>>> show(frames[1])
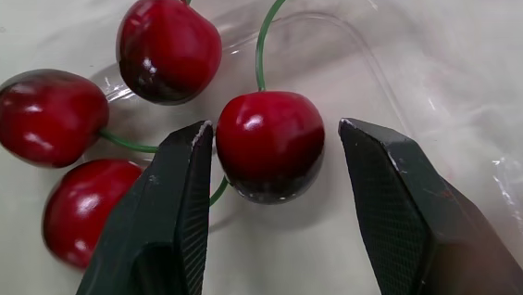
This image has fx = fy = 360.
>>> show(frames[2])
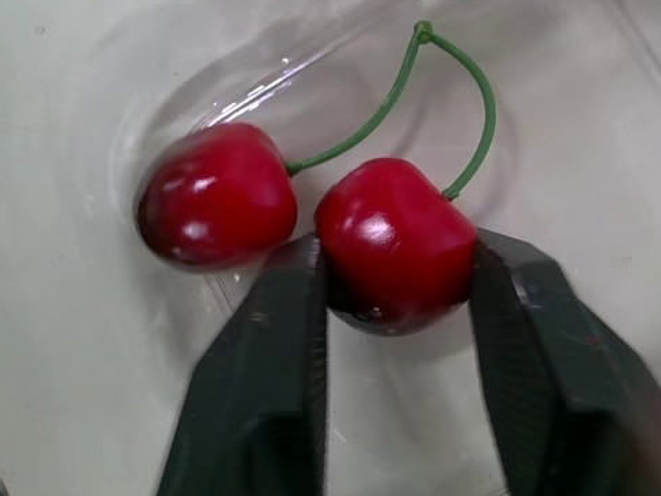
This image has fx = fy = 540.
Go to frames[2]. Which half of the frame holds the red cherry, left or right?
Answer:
left
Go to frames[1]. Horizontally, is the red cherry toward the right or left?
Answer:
left
